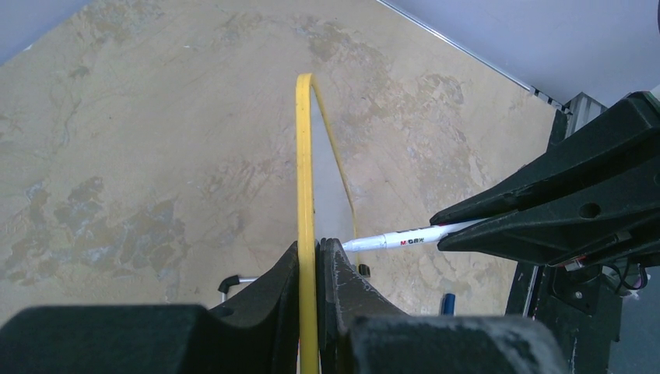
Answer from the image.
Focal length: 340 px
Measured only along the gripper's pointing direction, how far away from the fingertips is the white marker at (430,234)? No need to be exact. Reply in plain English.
0.04 metres from the fingertips.

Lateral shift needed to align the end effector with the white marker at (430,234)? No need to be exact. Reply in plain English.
0.07 metres to the right, approximately.

